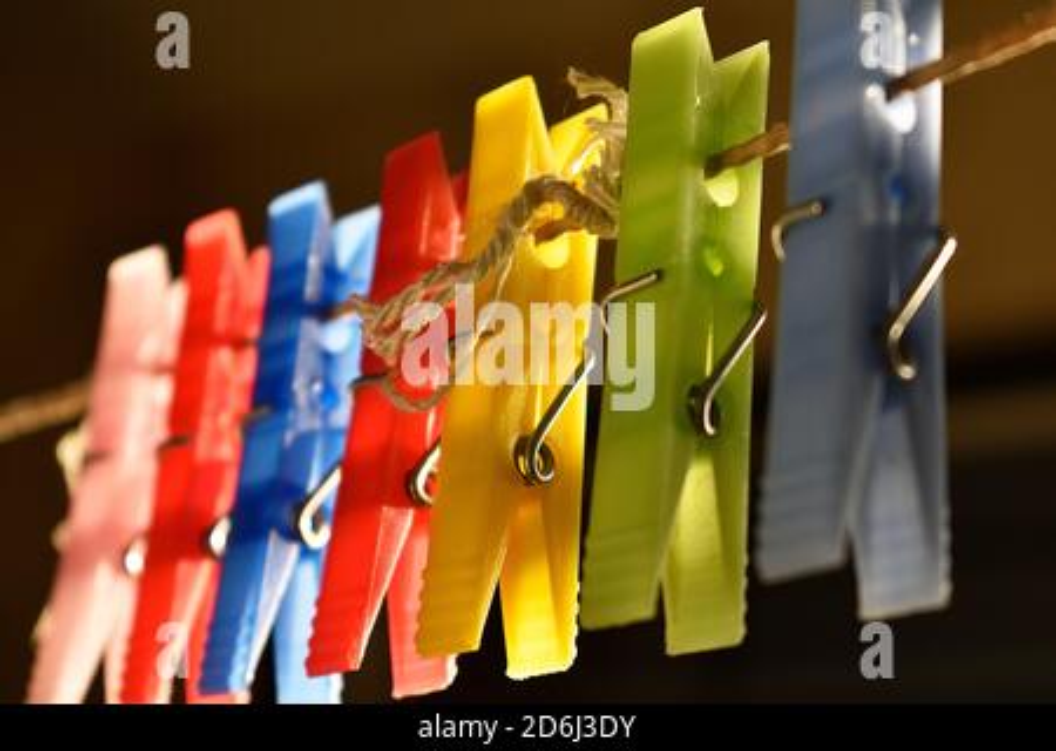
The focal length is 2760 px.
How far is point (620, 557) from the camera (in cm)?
31.9
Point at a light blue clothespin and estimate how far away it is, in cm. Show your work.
Position in the image: (292, 447)
Edge pixels: (245, 686), (325, 188)
Size in pixels = sqrt((325 - 245)**2 + (686 - 188)**2) = 504 px
True size ~ 7.0 cm
Depth = focal length * true size / size in pixels = 2760 * 7.0 / 504 = 38.3 cm
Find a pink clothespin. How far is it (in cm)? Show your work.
Position in the image: (113, 486)
Edge pixels: (71, 702), (156, 247)
Size in pixels = sqrt((156 - 71)**2 + (702 - 247)**2) = 463 px
True size ~ 7.0 cm
Depth = focal length * true size / size in pixels = 2760 * 7.0 / 463 = 41.7 cm
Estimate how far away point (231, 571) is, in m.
0.38
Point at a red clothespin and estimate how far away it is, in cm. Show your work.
Position in the image: (393, 449)
Edge pixels: (393, 693), (430, 134)
Size in pixels = sqrt((430 - 393)**2 + (693 - 134)**2) = 560 px
True size ~ 7.3 cm
Depth = focal length * true size / size in pixels = 2760 * 7.3 / 560 = 36.0 cm
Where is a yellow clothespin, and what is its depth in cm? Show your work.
Position in the image: (503, 421)
Edge pixels: (508, 670), (531, 83)
Size in pixels = sqrt((531 - 508)**2 + (670 - 83)**2) = 587 px
True size ~ 7.2 cm
Depth = focal length * true size / size in pixels = 2760 * 7.2 / 587 = 33.9 cm
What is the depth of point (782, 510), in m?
0.30
